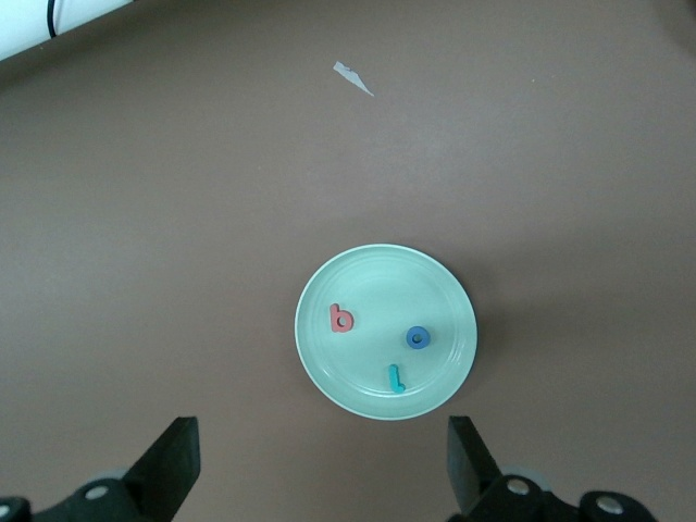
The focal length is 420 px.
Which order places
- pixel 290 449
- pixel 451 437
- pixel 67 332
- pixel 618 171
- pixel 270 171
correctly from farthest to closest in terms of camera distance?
pixel 67 332, pixel 290 449, pixel 270 171, pixel 618 171, pixel 451 437

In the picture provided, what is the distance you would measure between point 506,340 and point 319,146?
29.5 cm

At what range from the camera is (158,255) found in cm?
52.0

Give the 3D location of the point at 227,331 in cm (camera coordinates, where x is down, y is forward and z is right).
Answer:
(8.0, 51.7, -15.2)

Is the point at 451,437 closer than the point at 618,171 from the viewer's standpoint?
Yes

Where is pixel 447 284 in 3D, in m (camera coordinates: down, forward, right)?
(0.019, 0.440, 0.100)

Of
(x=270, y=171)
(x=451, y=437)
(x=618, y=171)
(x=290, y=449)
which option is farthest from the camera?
(x=290, y=449)

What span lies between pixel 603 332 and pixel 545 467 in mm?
166

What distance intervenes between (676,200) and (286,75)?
41.7 cm

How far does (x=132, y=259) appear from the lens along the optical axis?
1.732 feet

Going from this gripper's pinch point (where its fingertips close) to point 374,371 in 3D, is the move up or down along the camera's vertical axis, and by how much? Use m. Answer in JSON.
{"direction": "down", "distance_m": 0.059}

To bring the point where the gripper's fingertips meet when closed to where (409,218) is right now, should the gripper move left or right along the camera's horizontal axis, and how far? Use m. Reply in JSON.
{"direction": "right", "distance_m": 0.073}

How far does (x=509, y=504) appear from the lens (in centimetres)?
9.7

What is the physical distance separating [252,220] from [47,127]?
11.58 inches

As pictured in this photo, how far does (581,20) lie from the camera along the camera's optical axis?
399 mm

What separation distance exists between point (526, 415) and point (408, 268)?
0.692ft

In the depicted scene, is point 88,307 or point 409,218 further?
point 88,307

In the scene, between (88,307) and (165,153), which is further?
(88,307)

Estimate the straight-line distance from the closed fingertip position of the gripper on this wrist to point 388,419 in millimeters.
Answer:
324

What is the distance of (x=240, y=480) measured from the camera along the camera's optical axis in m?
0.545

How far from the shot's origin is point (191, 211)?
50.3 centimetres

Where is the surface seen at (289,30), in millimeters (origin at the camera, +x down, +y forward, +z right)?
(-253, 452, -67)

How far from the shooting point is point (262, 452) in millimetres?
533

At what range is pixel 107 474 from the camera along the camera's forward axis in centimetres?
58.5

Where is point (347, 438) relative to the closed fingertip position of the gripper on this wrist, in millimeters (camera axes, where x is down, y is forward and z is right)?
(147, 344, 5)

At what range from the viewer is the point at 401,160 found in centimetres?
44.9

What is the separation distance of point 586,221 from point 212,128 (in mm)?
418
